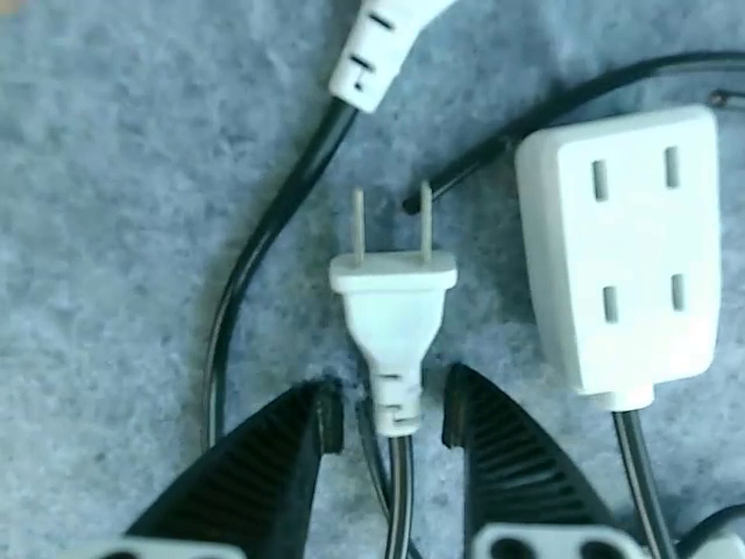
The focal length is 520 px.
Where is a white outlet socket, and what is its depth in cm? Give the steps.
Location: (616, 257)
Edge pixels: (612, 118), (645, 405)
Span in pixels = √((645 − 612)² + (405 − 118)²) = 289 px
Physical span ≈ 5.5 cm
Distance from the camera = focal length × physical span ÷ span in pixels = 520 × 5.5 ÷ 289 = 9.9 cm
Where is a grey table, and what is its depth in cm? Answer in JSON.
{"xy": [115, 233], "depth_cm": 10.2}
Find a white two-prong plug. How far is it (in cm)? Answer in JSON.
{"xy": [394, 303], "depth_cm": 10.0}
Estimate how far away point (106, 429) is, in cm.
11.7
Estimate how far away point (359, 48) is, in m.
0.087
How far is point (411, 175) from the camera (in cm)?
10.1
